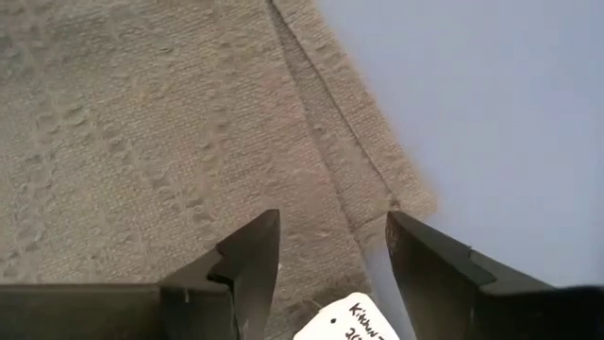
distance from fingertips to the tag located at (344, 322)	3.9 centimetres
